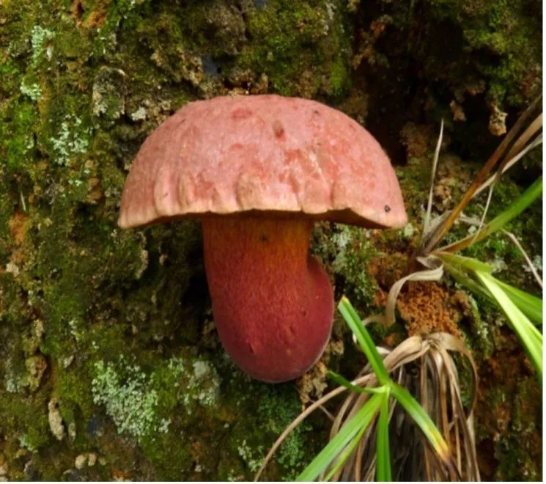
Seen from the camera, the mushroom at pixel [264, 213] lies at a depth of 26.4 cm.
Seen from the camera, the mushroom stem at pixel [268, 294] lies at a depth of 28.8 cm.
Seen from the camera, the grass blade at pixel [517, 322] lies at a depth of 28.0 cm.
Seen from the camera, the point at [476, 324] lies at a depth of 31.3 cm.
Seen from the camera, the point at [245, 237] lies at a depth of 28.4 cm.
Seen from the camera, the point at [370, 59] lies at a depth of 34.0 cm.
